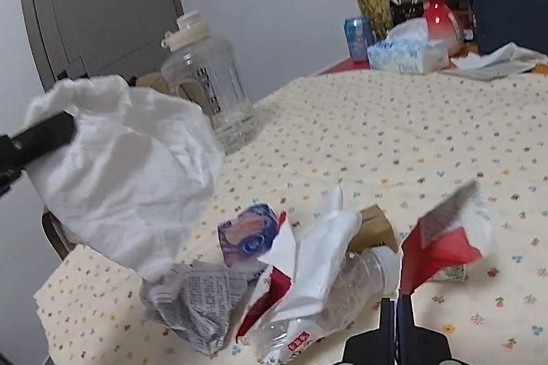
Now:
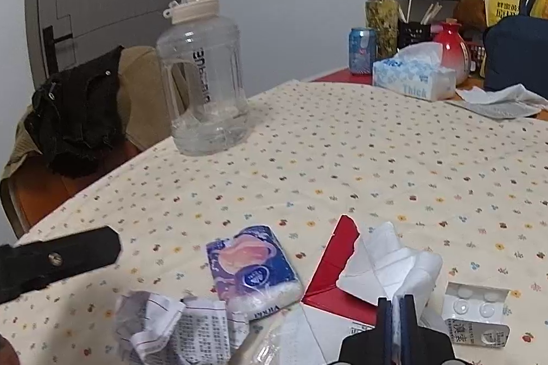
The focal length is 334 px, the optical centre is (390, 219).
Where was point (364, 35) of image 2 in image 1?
[357, 24]
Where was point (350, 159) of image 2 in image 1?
[344, 138]
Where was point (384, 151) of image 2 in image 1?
[376, 126]
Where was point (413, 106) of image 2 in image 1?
[407, 81]
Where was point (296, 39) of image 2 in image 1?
[303, 39]
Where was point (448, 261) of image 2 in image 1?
[422, 211]
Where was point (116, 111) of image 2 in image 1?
hidden
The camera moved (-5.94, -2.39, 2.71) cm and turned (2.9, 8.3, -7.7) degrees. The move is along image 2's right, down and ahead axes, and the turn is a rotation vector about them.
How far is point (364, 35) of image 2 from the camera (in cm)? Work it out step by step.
Match in image 1: (357, 24)
Lens distortion: too large to triangulate
Estimated depth ~ 67.4 cm
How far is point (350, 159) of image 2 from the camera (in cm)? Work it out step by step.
Match in image 1: (344, 138)
Lens distortion: small
Without the rotation = (344, 138) rotated by (-2.9, -8.3, 7.7) degrees = (305, 145)
Shift in x = 305 - 350 = -45 px
Pixels from centre = 305 - 390 = -85 px
Depth = (focal length * move right - pixels from centre * move ahead) / shift = (334 * (-5.94) - (-85) * 2.71) / (-45) = (-1983.96 - (-230.35)) / (-45) = -1753.61 / (-45) = 39.0 cm
